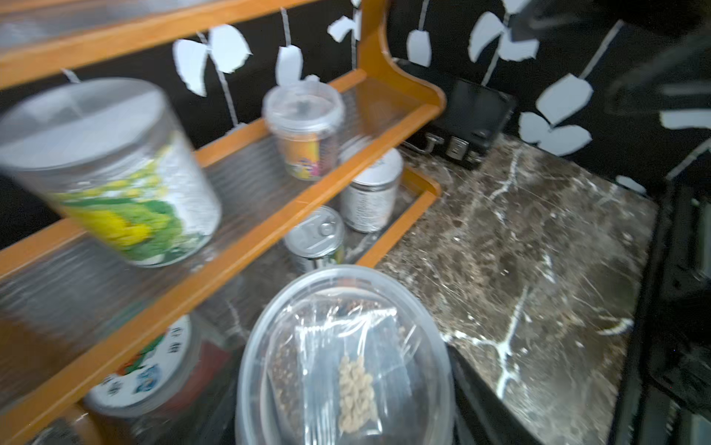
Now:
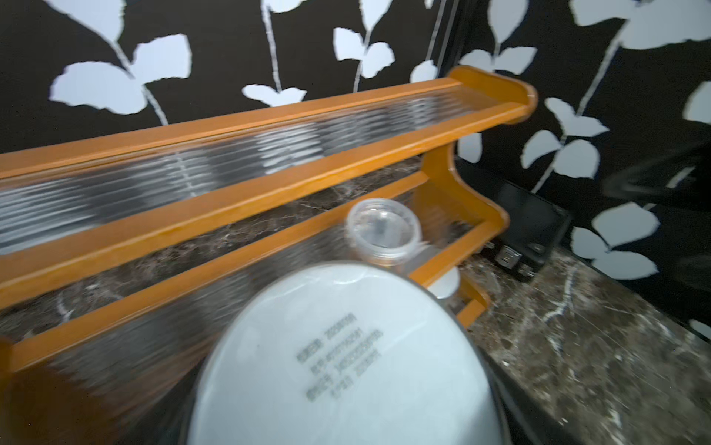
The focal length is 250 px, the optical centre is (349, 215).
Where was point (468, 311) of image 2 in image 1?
[420, 202]
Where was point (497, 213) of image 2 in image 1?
[434, 93]
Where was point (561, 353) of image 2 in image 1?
[505, 222]
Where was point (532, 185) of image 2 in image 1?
[481, 78]
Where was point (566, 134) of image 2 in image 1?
[508, 12]
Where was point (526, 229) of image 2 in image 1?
[475, 121]
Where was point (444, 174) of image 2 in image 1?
[379, 62]
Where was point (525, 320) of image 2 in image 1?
[474, 201]
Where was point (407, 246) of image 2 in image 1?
[327, 117]
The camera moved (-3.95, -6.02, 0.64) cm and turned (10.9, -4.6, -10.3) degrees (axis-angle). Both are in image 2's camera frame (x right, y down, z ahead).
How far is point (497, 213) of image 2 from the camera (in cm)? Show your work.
In image 1: (434, 93)
Lens distortion: small, but non-square pixels can throw off triangulation
Estimated depth ≈ 32.9 cm
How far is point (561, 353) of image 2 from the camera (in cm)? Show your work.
In image 1: (505, 222)
Lens distortion: small, but non-square pixels can throw off triangulation
Estimated depth ≈ 37.7 cm
